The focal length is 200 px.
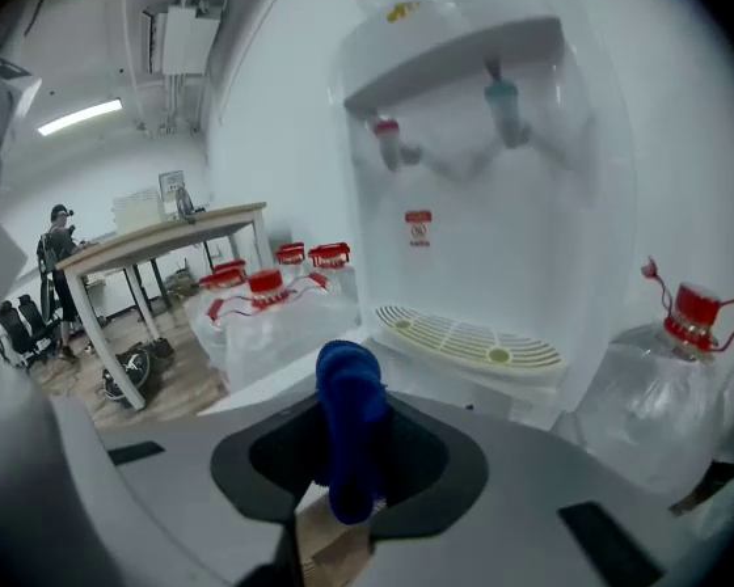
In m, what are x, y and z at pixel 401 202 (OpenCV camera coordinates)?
(0.045, -0.115, 0.236)

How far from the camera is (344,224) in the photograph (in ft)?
2.281

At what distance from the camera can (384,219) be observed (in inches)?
10.24

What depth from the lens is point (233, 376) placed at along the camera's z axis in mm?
266

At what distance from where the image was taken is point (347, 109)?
21.0 centimetres

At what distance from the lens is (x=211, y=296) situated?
430 millimetres

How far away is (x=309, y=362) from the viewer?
28.4cm

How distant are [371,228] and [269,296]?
0.717 ft

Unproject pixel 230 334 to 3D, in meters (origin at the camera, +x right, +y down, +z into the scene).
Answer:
(-0.232, 0.071, 0.290)

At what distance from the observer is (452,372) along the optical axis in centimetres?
20.6

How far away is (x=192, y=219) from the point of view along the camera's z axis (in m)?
0.648

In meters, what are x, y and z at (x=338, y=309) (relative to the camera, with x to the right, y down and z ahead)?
(-0.052, 0.030, 0.363)

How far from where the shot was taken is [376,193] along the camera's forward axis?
250 millimetres
